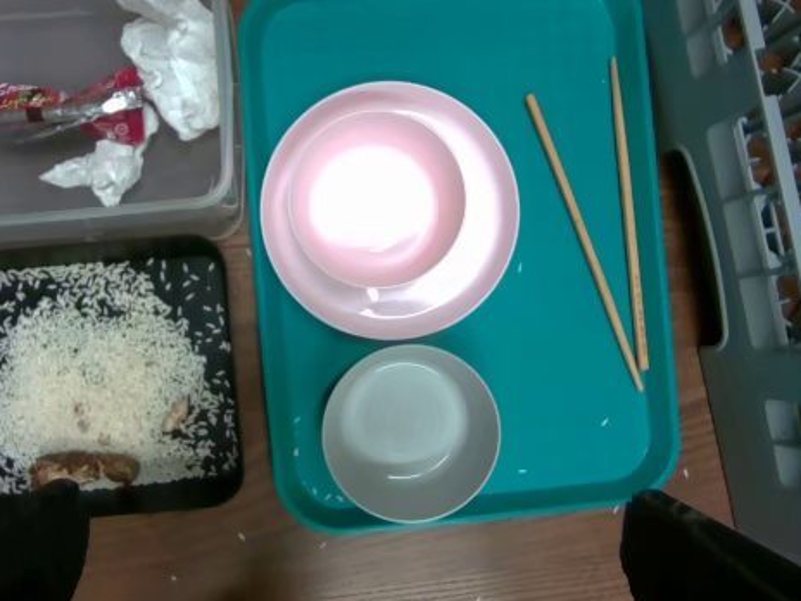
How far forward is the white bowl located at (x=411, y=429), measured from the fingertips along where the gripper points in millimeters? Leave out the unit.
269
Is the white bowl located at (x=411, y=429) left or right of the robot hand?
right
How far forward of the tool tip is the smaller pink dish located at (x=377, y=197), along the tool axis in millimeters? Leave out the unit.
314
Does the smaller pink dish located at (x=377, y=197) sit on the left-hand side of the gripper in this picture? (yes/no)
no
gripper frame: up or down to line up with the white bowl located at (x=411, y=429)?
down
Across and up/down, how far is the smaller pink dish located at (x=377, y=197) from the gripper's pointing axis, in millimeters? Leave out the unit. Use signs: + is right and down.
13, 28
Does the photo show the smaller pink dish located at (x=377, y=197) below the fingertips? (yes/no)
no
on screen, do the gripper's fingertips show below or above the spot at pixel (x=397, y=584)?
above
